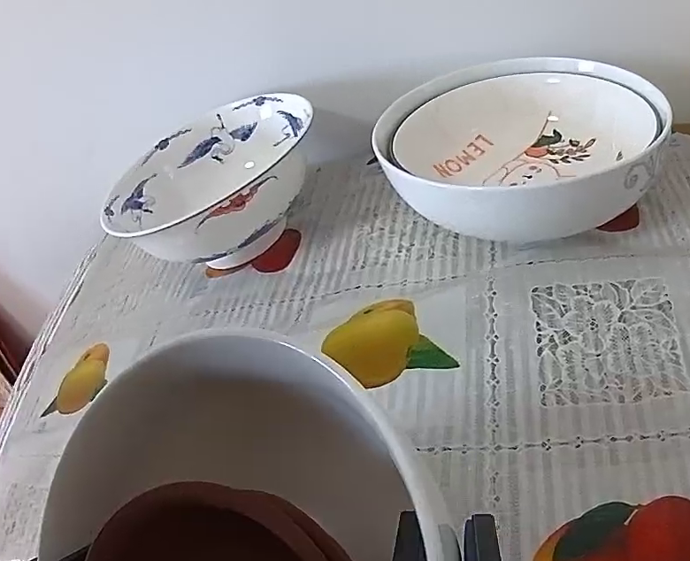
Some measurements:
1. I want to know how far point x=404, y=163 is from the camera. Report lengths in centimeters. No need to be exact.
Looks like 36 centimeters.
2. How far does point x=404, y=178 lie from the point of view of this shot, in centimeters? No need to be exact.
Roughly 31 centimeters.
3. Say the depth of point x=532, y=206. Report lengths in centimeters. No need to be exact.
About 28 centimeters from the camera.
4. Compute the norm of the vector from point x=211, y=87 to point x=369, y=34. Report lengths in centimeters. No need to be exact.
They're about 15 centimeters apart.
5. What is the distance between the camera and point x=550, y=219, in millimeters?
Approximately 288 millimeters.
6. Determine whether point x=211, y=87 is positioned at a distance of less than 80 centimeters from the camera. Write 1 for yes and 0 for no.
1
